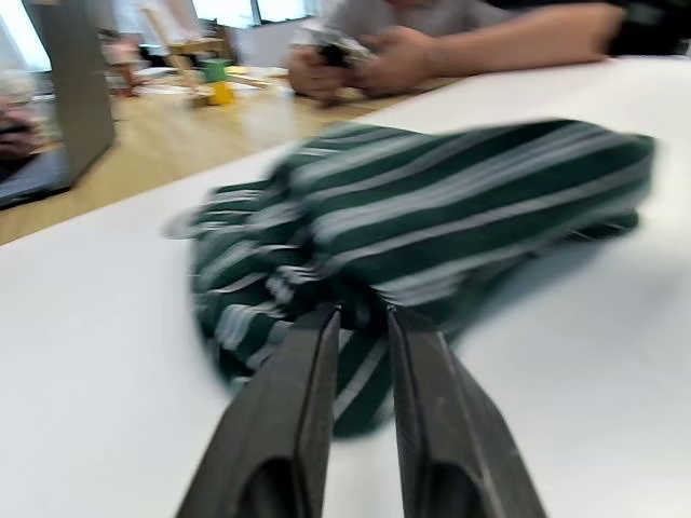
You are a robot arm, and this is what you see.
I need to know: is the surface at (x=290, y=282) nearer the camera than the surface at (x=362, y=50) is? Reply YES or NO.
YES
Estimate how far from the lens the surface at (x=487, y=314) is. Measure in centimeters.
The surface at (x=487, y=314) sits about 14.6 centimetres away.
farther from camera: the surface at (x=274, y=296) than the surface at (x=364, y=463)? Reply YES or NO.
YES
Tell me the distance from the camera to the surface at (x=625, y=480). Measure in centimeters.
It's about 9.9 centimetres away.
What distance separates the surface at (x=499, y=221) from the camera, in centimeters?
Roughly 14.6 centimetres from the viewpoint.
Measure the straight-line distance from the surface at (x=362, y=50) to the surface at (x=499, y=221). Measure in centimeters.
They're about 52.8 centimetres apart.
